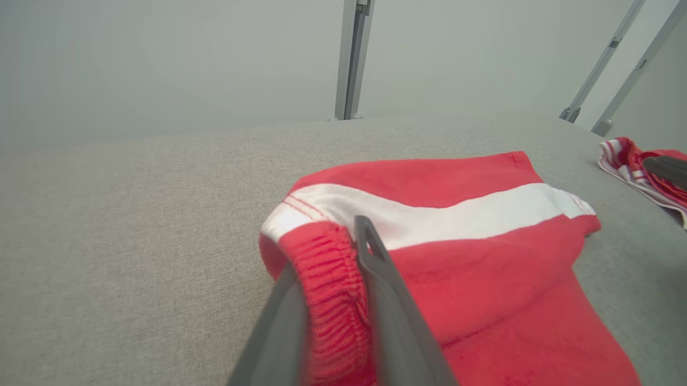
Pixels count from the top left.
which is nearer, pixel x=59, y=50 or pixel x=77, y=273
The closer one is pixel x=77, y=273.
Kindly provide the distance between pixel x=529, y=248 and pixel x=77, y=273.
~27.6 centimetres
What is the depth value of pixel x=529, y=248?
The camera is 15.5 centimetres from pixel x=529, y=248.
